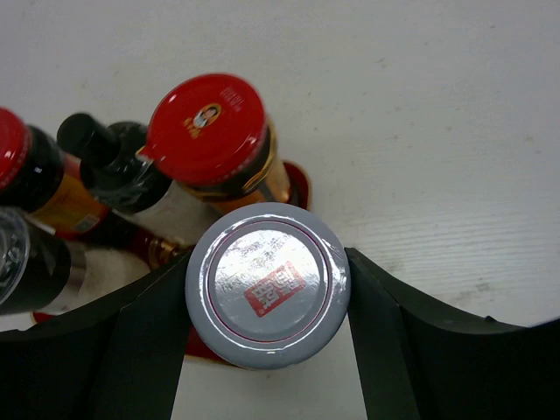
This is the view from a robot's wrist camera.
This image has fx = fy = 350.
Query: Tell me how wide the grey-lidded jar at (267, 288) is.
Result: 6 centimeters
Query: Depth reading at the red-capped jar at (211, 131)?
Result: 18 centimeters
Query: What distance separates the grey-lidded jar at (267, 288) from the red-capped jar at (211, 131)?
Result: 9 centimeters
